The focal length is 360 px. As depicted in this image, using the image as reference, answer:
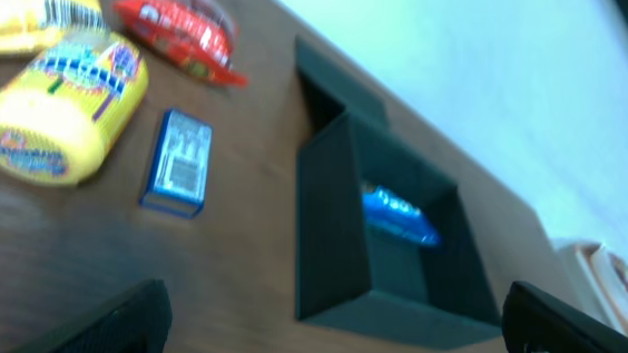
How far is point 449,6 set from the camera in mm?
605

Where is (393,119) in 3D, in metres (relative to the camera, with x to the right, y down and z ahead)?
(0.140, -0.100, 0.628)

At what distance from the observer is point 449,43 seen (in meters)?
0.656

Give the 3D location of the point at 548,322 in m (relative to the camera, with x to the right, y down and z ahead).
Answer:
(0.049, 0.031, 0.073)

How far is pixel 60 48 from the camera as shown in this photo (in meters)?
0.205

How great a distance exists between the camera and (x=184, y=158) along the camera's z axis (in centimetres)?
26.0

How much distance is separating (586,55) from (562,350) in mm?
834

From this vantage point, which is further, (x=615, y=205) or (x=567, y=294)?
(x=615, y=205)

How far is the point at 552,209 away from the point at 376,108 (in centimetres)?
79.9

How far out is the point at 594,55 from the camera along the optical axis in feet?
2.236

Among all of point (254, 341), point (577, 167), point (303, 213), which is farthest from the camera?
point (577, 167)

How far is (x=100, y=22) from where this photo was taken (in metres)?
0.248

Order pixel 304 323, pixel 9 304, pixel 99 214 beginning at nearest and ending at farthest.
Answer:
pixel 9 304 → pixel 99 214 → pixel 304 323

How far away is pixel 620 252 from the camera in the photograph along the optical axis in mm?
1236

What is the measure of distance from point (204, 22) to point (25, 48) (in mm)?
135

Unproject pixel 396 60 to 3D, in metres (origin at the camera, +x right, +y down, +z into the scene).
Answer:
(0.157, -0.219, 0.673)

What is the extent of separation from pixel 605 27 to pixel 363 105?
1.658 ft

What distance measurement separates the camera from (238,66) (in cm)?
39.8

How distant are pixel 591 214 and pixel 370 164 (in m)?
1.061

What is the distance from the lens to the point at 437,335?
13.16 inches

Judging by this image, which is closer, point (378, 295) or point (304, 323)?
point (378, 295)

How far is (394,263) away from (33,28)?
0.369 meters
